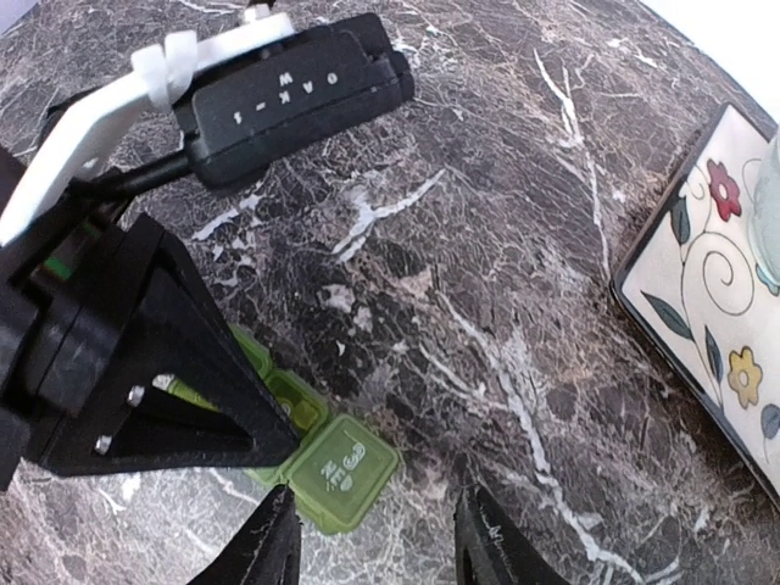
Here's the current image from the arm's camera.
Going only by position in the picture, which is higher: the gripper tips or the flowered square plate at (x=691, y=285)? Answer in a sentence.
The flowered square plate at (x=691, y=285) is higher in the picture.
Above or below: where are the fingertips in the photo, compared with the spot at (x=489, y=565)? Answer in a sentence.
In the photo, the fingertips are above the spot at (x=489, y=565).
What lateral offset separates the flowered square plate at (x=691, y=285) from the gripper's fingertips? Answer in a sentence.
The lateral move that lines the hand up with the flowered square plate is 16.2 centimeters to the right.
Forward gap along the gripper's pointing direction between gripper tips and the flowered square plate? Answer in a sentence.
In the gripper's forward direction, the gap from the tips to the flowered square plate measures 9.9 centimeters.
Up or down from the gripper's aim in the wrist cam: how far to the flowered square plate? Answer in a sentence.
Seen from the wrist camera, the flowered square plate sits off the gripper axis vertically, at 1.5 centimeters up.
